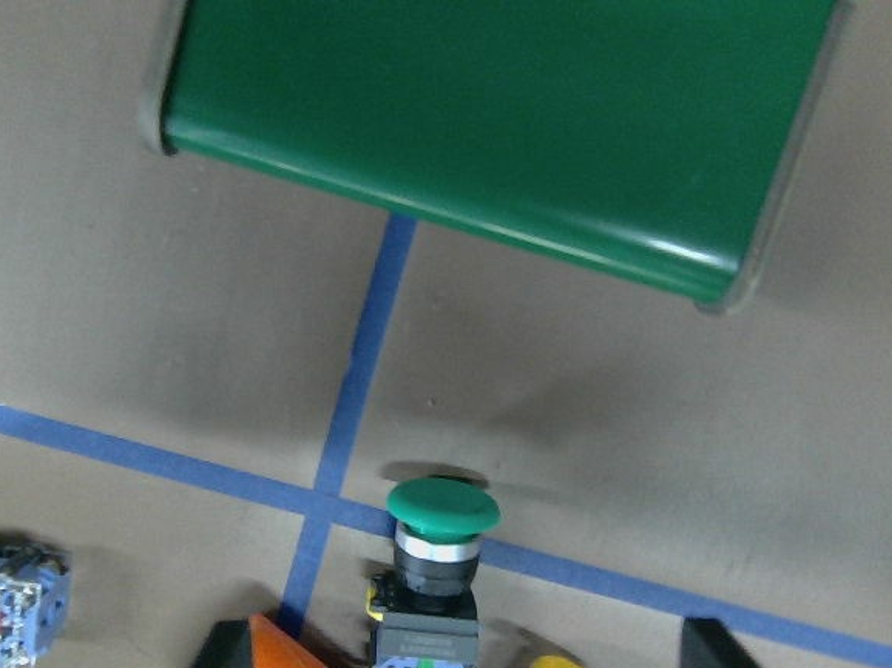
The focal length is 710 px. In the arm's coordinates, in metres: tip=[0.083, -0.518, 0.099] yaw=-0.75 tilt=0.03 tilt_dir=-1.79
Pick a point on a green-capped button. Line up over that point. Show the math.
Green-capped button: at (443, 509)
Spot straight below the gripper: (449, 525)
Offset right in the picture ≈ -0.002 m
Offset up in the picture ≈ 0.004 m
Picture right, in the arm's axes = (cos(yaw), sin(yaw)) = (cos(-0.75), sin(-0.75)) = (0.732, -0.682)
Picture up, in the arm's axes = (-sin(yaw), cos(yaw)) = (0.682, 0.732)
Move = offset right × picture right + offset up × picture up = -0.002 × (0.732, -0.682) + 0.004 × (0.682, 0.732) = (0.001, 0.004) m
New position = tip + move = (0.083, -0.518) + (0.001, 0.004) = (0.084, -0.514) m
Length of the move = √(0.001² + 0.004²) = 0.004 m
Already lined up (within 0.02 m)? 0.004 < 0.02, so yes
